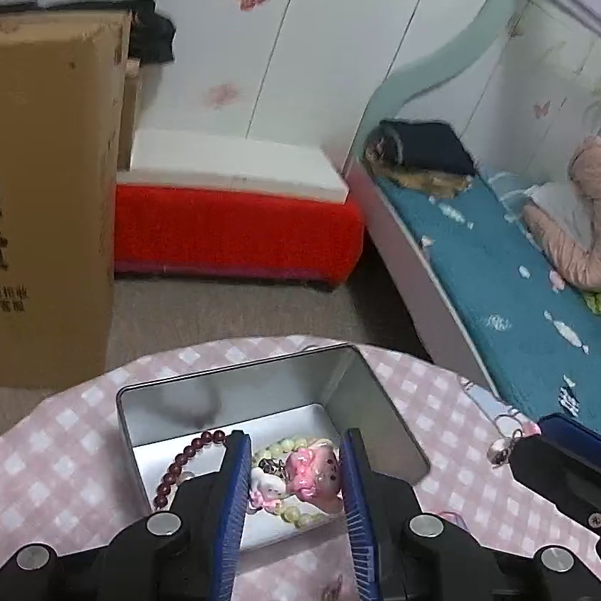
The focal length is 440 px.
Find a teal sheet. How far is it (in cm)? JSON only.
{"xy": [550, 355], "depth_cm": 95.7}
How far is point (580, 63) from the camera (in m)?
1.28
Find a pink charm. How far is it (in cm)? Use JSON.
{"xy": [310, 467], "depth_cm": 12.7}
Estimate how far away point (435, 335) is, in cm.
106.6
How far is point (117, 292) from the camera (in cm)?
127.5
